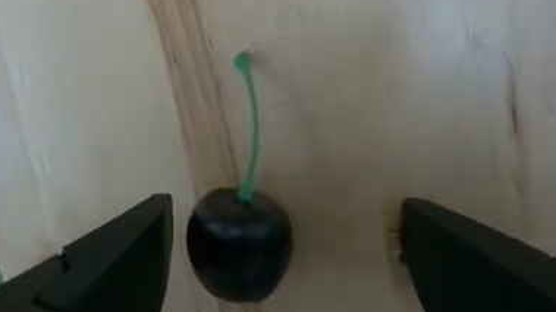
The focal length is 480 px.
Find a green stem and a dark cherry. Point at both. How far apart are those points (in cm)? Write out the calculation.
Green stem: at (244, 59), depth ~ 11.1 cm
Dark cherry: at (239, 243), depth ~ 10.7 cm
Offset in the image plane ~ 4.2 cm
Depth offset = 11.1 - 10.7 = 0.4 cm
Total distance = sqrt(offset in the image plane**2 + depth offset**2) = sqrt(4.2**2 + 0.4**2) = 4.2 cm
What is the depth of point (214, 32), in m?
0.112
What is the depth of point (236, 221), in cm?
10.8
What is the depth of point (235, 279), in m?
0.108
